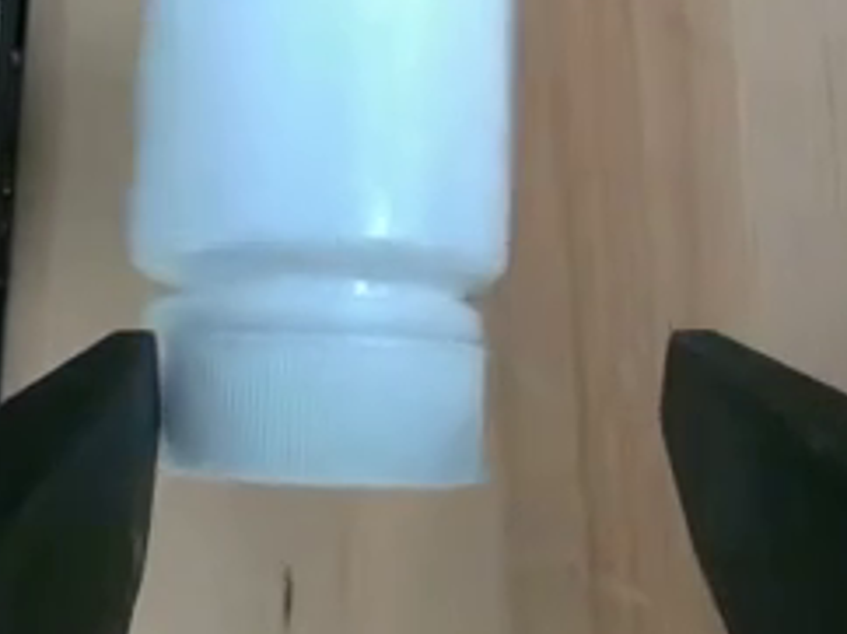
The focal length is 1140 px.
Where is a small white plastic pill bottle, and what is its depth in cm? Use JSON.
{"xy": [320, 99], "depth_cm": 10.9}
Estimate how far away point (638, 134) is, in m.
0.135
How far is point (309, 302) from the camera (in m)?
0.106
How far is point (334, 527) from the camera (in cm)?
13.7
